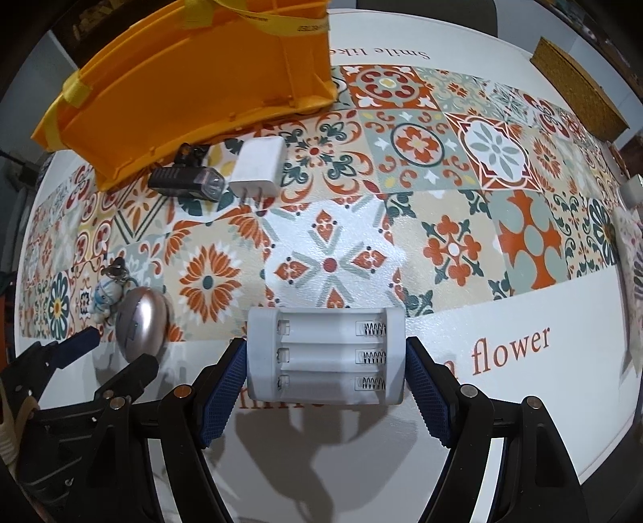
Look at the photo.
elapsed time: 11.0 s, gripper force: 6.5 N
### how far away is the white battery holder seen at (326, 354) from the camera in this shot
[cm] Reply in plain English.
It's roughly 11.3 cm from the lens.

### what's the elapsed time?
11.0 s

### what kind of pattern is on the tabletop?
Patchwork of floral and geometric tiles

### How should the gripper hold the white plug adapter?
Grip it gently by the sides of its body and keep off the metal prongs.

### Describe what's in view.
A black gripper is at a white battery holder over a round table with a patchwork of patterned tiles, with an orange bin, a white plug adapter and a few small items further back.

